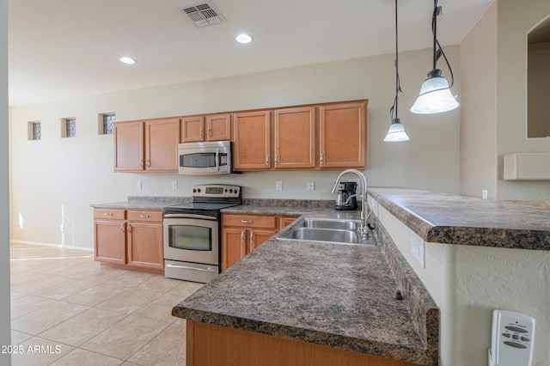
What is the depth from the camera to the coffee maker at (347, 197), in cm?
308.6
